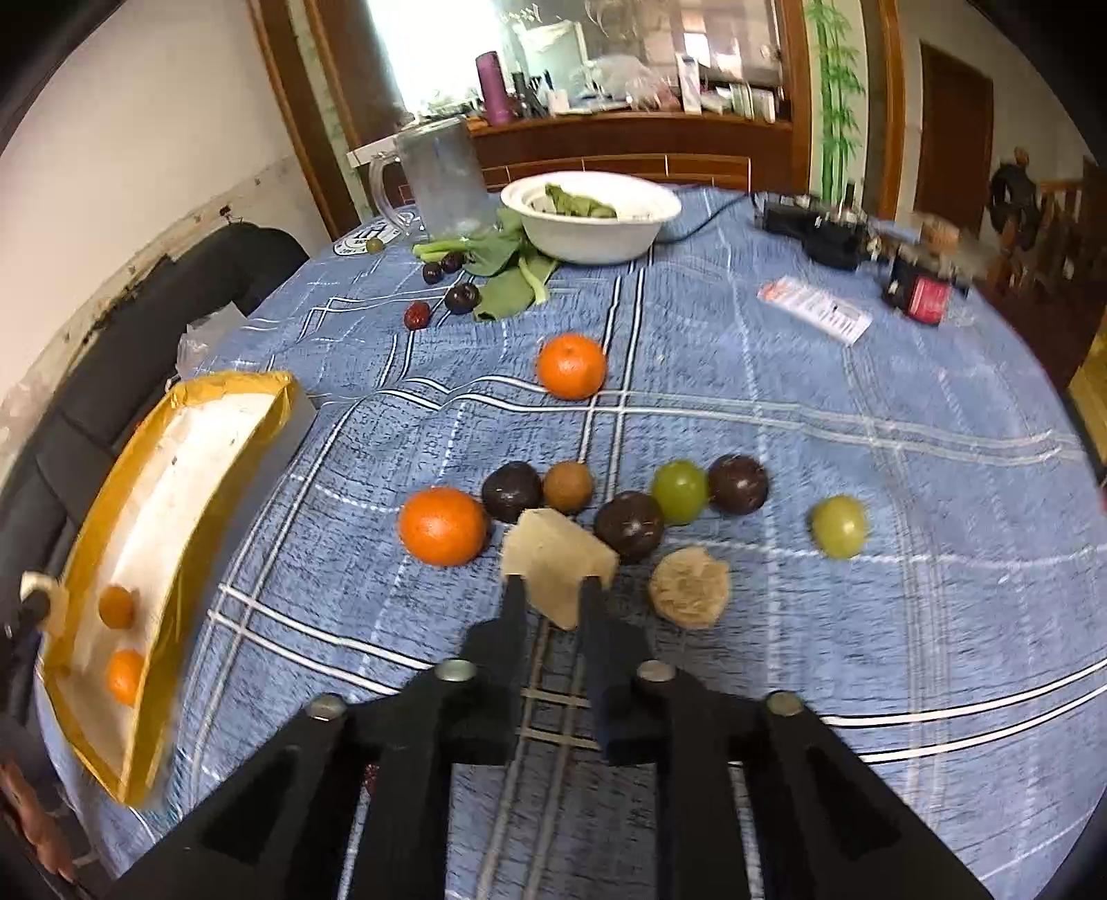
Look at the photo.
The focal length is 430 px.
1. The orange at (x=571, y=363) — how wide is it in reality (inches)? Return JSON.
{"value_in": 1.4}
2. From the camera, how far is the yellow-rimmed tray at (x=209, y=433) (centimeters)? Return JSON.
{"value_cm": 28.0}
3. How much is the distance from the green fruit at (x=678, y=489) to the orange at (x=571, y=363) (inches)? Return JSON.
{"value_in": 3.5}
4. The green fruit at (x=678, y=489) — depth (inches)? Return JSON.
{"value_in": 6.2}
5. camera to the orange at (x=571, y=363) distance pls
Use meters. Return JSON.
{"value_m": 0.209}
